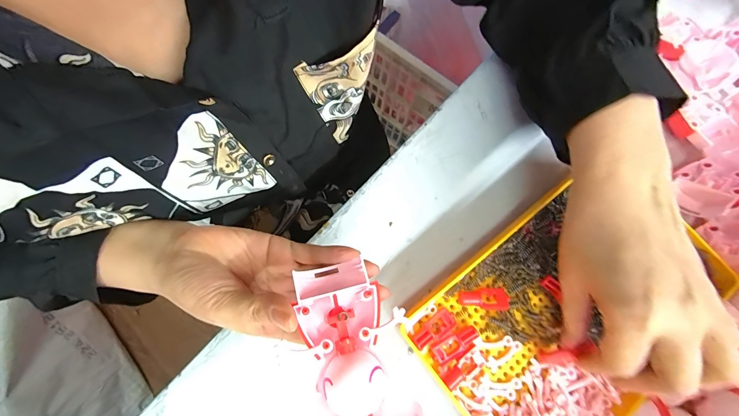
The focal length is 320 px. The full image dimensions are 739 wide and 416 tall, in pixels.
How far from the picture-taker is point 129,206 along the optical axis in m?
0.223

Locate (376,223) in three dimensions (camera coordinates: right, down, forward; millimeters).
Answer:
(6, 14, 281)

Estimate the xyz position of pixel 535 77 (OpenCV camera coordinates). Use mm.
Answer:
(132, -103, 251)

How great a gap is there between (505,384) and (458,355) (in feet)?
0.138

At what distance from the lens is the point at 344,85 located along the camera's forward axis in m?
0.274

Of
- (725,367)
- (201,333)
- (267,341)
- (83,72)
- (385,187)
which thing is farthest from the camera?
(201,333)

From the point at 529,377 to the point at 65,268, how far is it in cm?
36.5

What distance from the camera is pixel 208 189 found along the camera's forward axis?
9.88 inches

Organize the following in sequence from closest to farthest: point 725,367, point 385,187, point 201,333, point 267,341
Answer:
1. point 725,367
2. point 267,341
3. point 385,187
4. point 201,333

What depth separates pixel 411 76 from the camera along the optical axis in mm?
809

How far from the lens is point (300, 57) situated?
0.246 meters

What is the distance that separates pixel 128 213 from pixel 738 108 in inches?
23.16

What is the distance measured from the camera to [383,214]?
0.285 meters

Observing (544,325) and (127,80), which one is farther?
(544,325)

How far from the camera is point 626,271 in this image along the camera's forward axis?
179 mm

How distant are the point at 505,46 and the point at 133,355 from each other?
1.121m

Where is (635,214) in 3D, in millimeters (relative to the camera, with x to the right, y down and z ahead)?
(155, 4, 185)

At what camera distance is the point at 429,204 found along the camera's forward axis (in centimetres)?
29.1

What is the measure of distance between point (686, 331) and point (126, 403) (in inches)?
43.42

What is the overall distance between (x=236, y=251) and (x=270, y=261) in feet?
0.083

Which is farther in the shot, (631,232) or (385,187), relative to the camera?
(385,187)

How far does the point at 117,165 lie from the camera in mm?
197

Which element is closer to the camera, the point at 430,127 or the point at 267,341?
the point at 267,341
